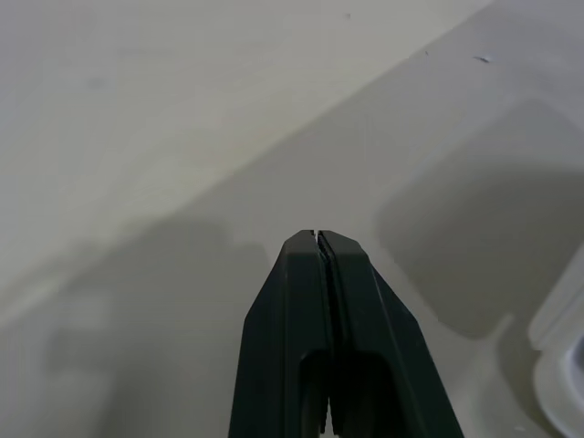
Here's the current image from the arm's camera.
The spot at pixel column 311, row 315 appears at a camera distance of 63 mm.
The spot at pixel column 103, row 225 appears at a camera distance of 171 mm.
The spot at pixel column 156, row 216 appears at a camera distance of 175 mm.
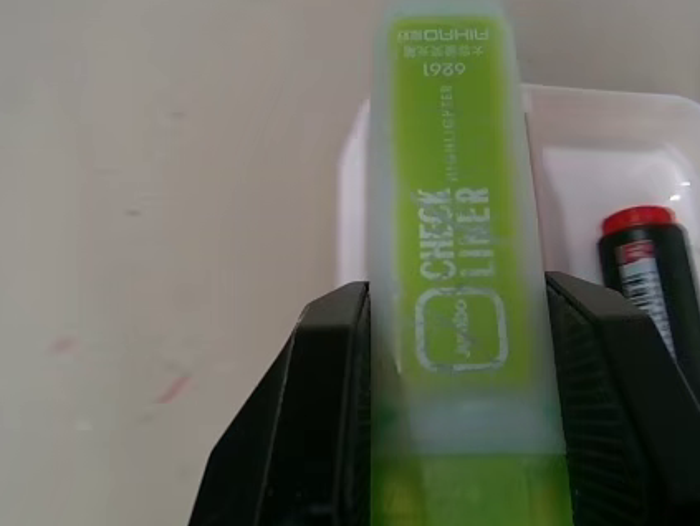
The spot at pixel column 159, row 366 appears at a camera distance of 134 mm.
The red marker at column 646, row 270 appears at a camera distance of 131 mm.
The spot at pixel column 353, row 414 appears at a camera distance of 68 mm.
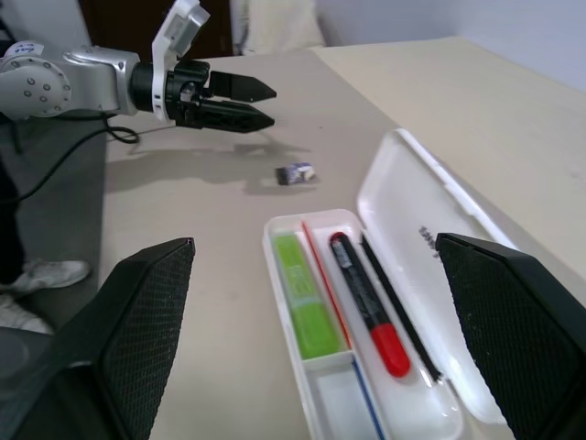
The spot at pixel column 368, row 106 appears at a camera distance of 551 mm.
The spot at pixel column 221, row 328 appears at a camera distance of 261 mm.
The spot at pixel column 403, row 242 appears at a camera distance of 281 mm.
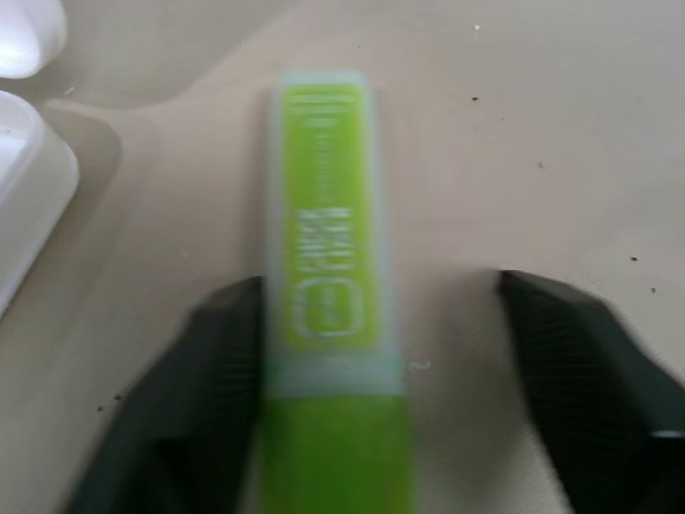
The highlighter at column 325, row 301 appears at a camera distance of 86 mm.
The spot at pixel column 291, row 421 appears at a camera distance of 77 mm.
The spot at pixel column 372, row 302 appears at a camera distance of 86 mm.
